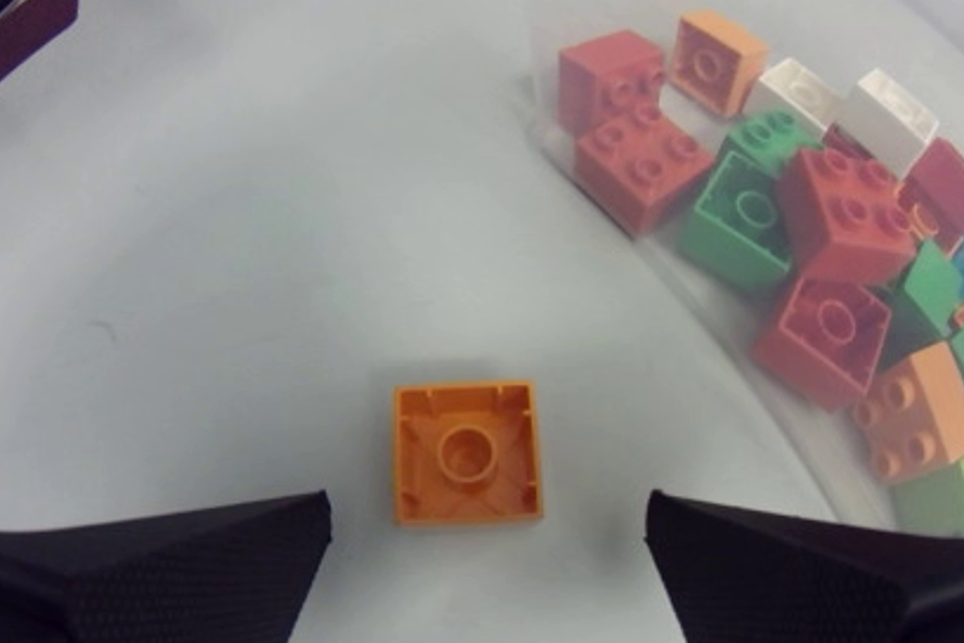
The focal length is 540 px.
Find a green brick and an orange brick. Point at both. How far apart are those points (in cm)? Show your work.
Green brick: at (735, 242), depth ~ 11.5 cm
Orange brick: at (461, 421), depth ~ 12.7 cm
Difference in the image plane ~ 7.7 cm
Depth difference = 12.7 - 11.5 = 1.2 cm
Total distance = sqrt(difference in the image plane**2 + depth difference**2) = sqrt(7.7**2 + 1.2**2) = 7.8 cm
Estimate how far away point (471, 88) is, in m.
0.190
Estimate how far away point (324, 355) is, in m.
0.148
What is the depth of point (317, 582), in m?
0.125
